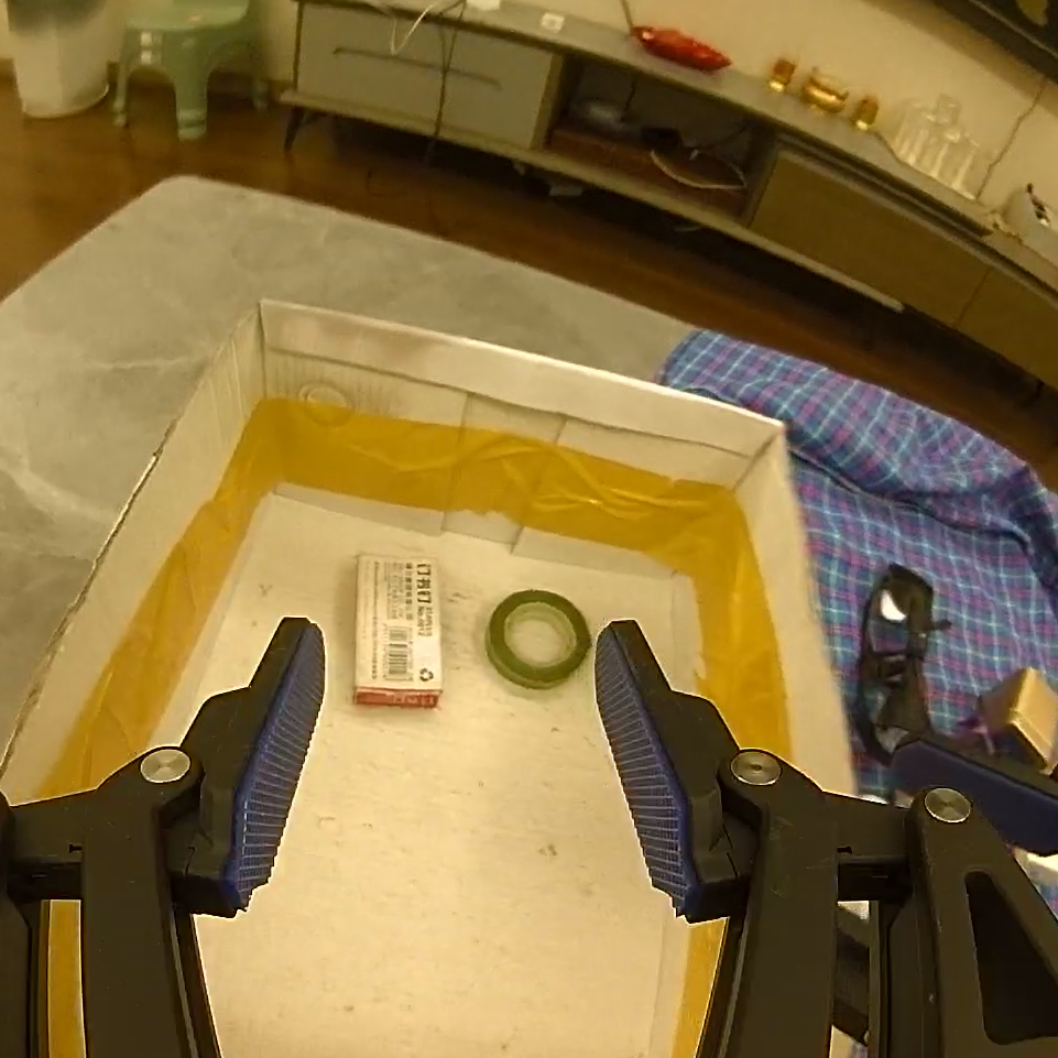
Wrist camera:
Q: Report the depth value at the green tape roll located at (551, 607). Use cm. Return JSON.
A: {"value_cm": 31.2}
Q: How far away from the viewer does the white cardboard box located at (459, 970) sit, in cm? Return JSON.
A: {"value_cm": 20.6}
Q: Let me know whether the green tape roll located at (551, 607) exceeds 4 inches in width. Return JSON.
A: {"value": false}
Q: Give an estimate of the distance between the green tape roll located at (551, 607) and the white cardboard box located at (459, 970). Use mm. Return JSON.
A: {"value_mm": 170}
